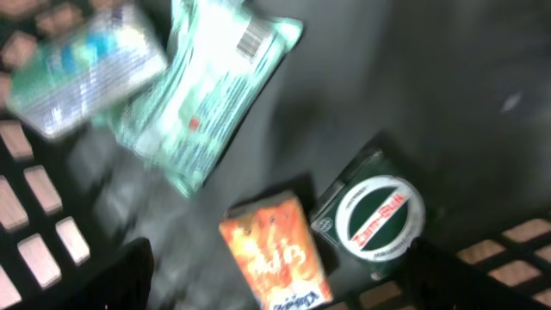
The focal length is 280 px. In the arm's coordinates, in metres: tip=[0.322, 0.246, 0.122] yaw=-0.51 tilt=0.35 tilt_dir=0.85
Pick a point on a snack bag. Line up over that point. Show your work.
Snack bag: pixel (267, 236)
Spot straight below the gripper: (265, 187)
Gap right in the picture ≈ 0.000 m
Gap up in the picture ≈ -0.023 m
Picture right, in the arm's axes = (cos(yaw), sin(yaw)) = (cos(-0.51), sin(-0.51)) = (0.873, -0.488)
Picture up, in the arm's axes = (-sin(yaw), cos(yaw)) = (0.488, 0.873)
Move = gap right × picture right + gap up × picture up = 0.000 × (0.873, -0.488) + (-0.023) × (0.488, 0.873) = (-0.011, -0.020) m
Goal = tip + move = (0.322, 0.246) + (-0.011, -0.020) = (0.311, 0.226) m
Distance to move = √((-0.011)² + (-0.020)²) = 0.023 m
Already lined up (within 0.02 m)? 0.023 ≥ 0.02, so no
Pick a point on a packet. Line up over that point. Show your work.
Packet: pixel (87, 69)
Spot straight below the gripper: (265, 187)
Gap right in the picture ≈ -0.093 m
Gap up in the picture ≈ 0.072 m
Picture right, in the arm's axes = (cos(yaw), sin(yaw)) = (cos(-0.51), sin(-0.51)) = (0.873, -0.488)
Picture up, in the arm's axes = (-sin(yaw), cos(yaw)) = (0.488, 0.873)
Move = gap right × picture right + gap up × picture up = -0.093 × (0.873, -0.488) + 0.072 × (0.488, 0.873) = (-0.046, 0.108) m
Goal = tip + move = (0.322, 0.246) + (-0.046, 0.108) = (0.276, 0.354) m
Distance to move = √((-0.046)² + 0.108²) = 0.117 m
Already lined up (within 0.02 m)? 0.117 ≥ 0.02, so no
